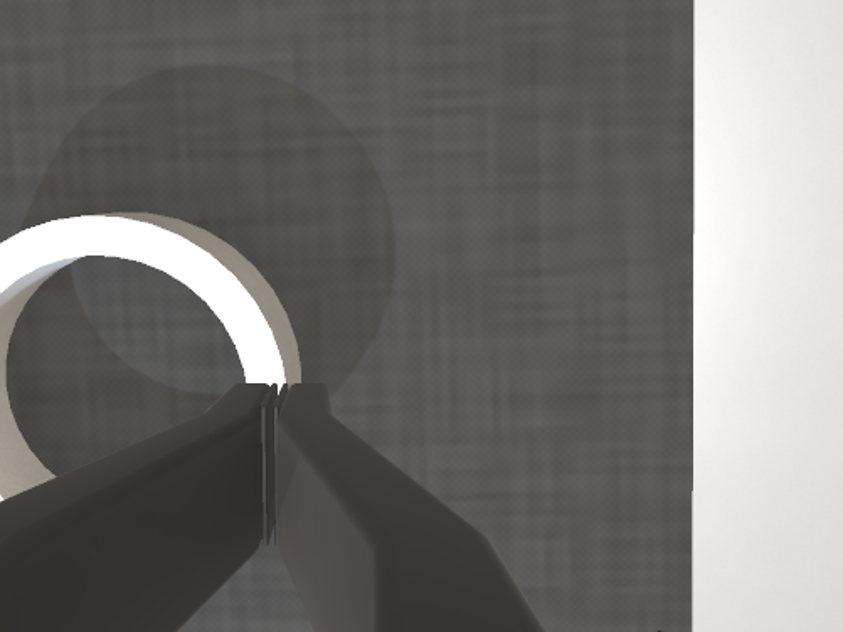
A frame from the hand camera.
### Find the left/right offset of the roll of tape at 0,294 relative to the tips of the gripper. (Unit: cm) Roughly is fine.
Left 8 cm.

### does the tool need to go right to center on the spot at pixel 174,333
No.

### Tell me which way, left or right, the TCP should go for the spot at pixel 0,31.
Left.

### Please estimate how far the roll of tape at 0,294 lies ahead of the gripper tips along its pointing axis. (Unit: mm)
68 mm.

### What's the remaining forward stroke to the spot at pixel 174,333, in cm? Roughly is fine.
9 cm.

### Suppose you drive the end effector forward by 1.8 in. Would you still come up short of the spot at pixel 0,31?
Yes.

